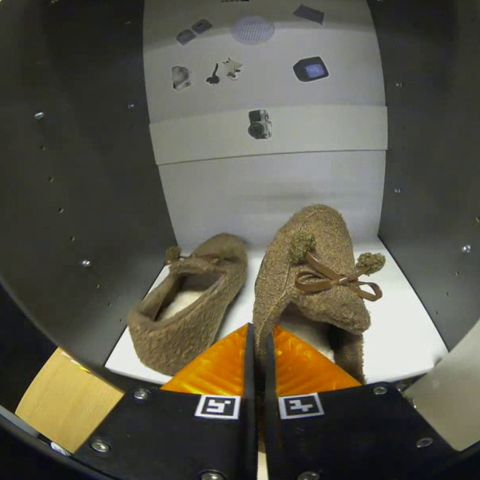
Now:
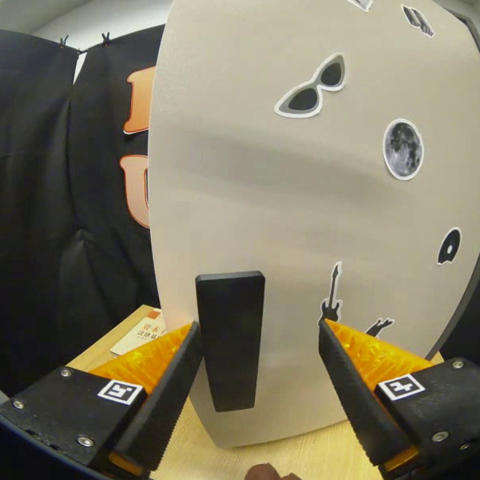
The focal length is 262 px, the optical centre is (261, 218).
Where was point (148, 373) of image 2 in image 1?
moved
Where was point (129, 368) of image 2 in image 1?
moved
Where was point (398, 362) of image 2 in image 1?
moved
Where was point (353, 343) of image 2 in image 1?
moved
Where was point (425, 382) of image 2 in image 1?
on the gripper
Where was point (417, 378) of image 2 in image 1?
on the gripper
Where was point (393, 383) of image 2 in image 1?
on the gripper
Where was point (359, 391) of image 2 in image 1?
on the gripper
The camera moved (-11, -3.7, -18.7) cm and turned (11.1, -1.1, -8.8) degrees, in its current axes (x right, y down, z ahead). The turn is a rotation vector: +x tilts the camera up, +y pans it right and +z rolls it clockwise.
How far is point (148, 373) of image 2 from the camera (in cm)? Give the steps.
In image 1: it moved, so can't triangulate
Depth by eye: about 9.0 cm
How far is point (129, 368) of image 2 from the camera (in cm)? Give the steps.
In image 1: it moved, so can't triangulate
Depth by eye: about 9.0 cm
